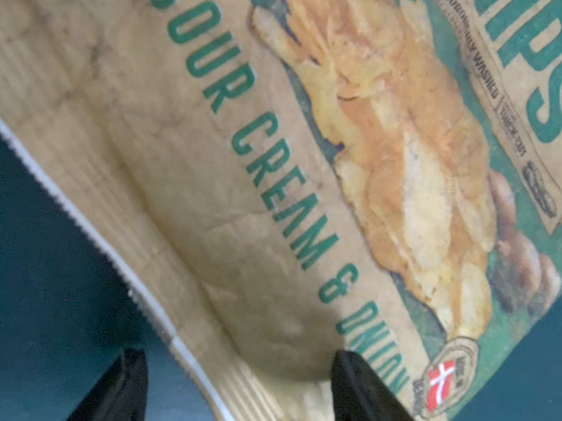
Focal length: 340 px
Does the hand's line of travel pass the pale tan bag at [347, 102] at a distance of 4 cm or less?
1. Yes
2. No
2
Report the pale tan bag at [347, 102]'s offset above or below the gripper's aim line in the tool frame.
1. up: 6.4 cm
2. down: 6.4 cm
1
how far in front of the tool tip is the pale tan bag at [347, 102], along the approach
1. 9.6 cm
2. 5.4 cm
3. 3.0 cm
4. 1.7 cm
3
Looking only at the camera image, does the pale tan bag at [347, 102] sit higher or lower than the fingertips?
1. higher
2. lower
1
